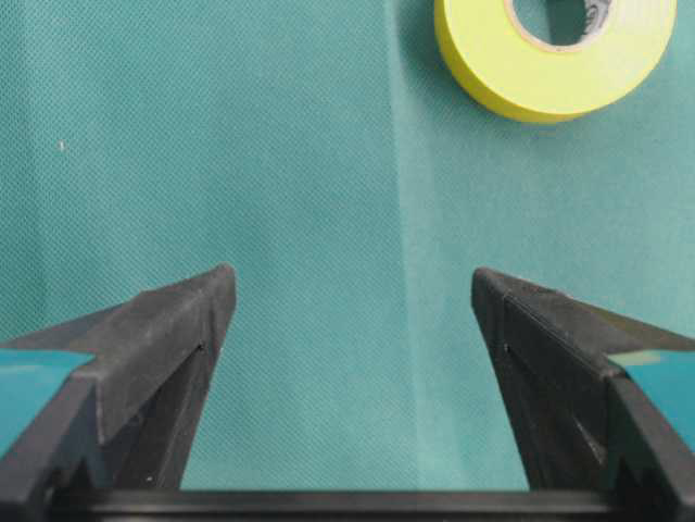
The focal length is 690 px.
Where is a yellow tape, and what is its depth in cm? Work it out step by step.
Pixel: (527, 78)
Edges: (445, 61), (658, 61)
Apparent span = 658 − 445 = 213 px
Physical span ≈ 6.7 cm
Distance from the camera = focal length × physical span / apparent span = 690 × 6.7 / 213 = 21.7 cm
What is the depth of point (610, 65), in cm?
21.8
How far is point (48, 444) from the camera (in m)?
0.09
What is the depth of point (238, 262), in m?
0.23
